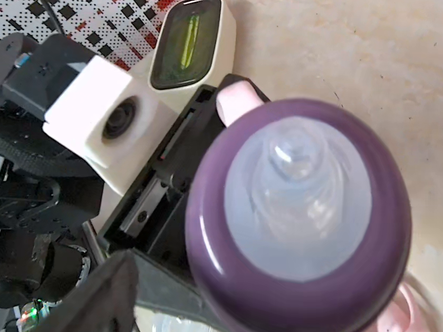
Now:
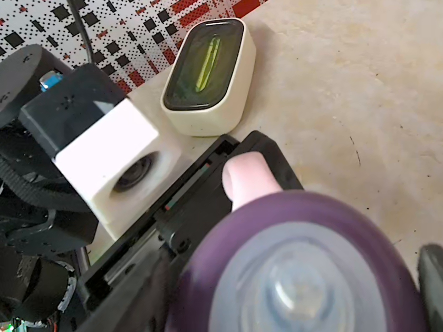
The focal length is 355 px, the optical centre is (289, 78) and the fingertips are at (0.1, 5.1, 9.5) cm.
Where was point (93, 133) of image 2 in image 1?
[72, 89]
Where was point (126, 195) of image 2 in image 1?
[117, 141]
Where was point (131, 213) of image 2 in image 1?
[129, 163]
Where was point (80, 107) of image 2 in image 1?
[56, 71]
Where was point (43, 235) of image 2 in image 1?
[51, 212]
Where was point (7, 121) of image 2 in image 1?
out of view
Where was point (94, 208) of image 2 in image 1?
[88, 155]
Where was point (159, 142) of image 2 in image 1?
[135, 86]
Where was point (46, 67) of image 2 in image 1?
[26, 50]
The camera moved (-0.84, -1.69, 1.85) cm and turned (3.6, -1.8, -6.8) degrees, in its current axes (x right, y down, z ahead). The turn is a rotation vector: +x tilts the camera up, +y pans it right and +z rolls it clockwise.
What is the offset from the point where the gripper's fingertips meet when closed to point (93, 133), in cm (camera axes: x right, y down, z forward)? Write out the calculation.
Match in image 1: (72, 89)
Lens distortion: small
With the camera's turn undone = (72, 89) rotated by (-3.6, 1.8, 6.8) degrees = (86, 86)
Disparity in y = 86 - 133 = -47 px
Pixels from centre = 86 - 78 = 8 px
Depth = (focal length * move down - pixels from centre * move ahead) / disparity = (355 * (-1.69) - 8 * 1.85) / (-47) = (-599.95 - 14.8) / (-47) = -614.75 / (-47) = 13.1 cm
Right of the camera = (x - centre x) * depth / focal length = (93 - 289) * 13.1 / 355 = -7.2 cm
Down from the camera = (y - centre y) * depth / focal length = (133 - 78) * 13.1 / 355 = 2.0 cm
From the fingertips = (right, down, depth) - fingertips = (-7.2, 2.0, 13.1) - (0.1, 5.1, 9.5) = (-7.3, -3.1, 3.6) cm
Between the fingers? no
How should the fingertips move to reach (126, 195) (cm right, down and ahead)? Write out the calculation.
Match in image 1: (117, 141)
Lens distortion: small
With the camera's turn undone = (117, 141) rotated by (-3.6, 1.8, 6.8) degrees = (121, 143)
Disparity in y = 143 - 195 = -52 px
Pixels from centre = 143 - 78 = 65 px
Depth = (focal length * move down - pixels from centre * move ahead) / disparity = (355 * (-1.69) - 65 * 1.85) / (-52) = (-599.95 - 120.25) / (-52) = -720.2 / (-52) = 13.9 cm
Right of the camera ~ -6.4 cm
Down from the camera ~ 4.2 cm
From the fingertips = (right, down, depth) - fingertips = (-6.4, 4.2, 13.9) - (0.1, 5.1, 9.5) = (-6.5, -0.9, 4.4) cm
Between the fingers? no
